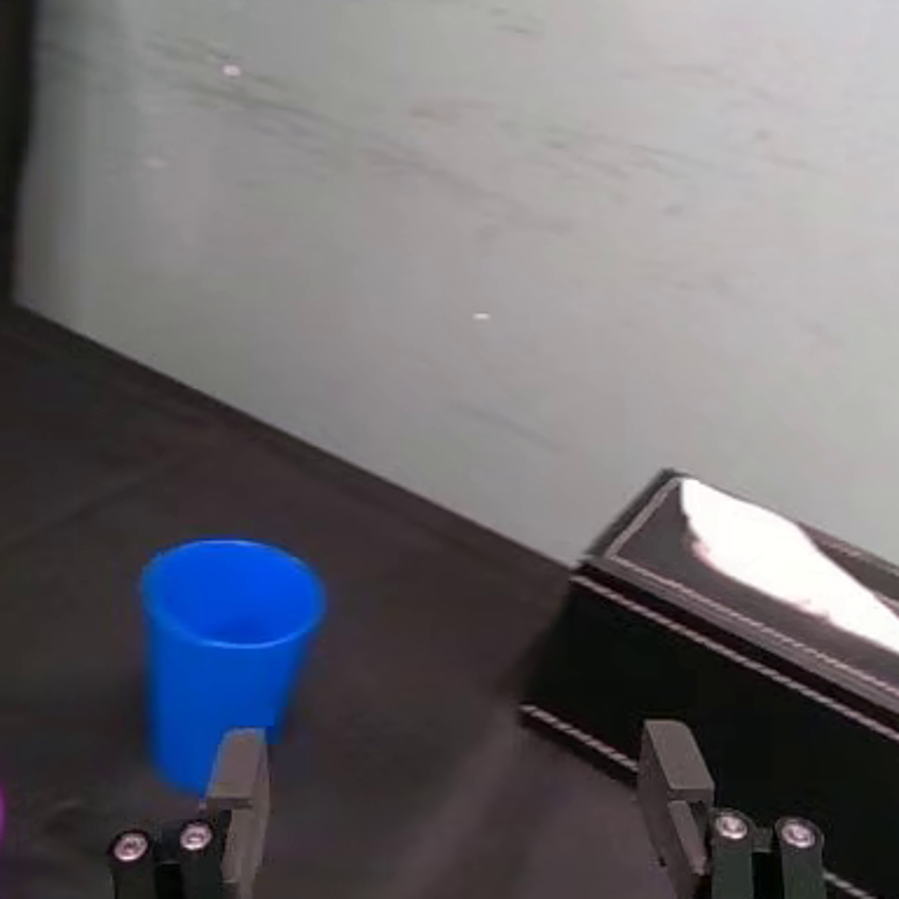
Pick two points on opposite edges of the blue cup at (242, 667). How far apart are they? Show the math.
Physical span ≈ 5.2 cm
Opposite edges: (151, 667), (298, 667)
Span in pixels = 298 − 151 = 147 px
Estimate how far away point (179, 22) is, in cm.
89.8
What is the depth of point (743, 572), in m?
0.396
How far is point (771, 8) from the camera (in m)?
0.640
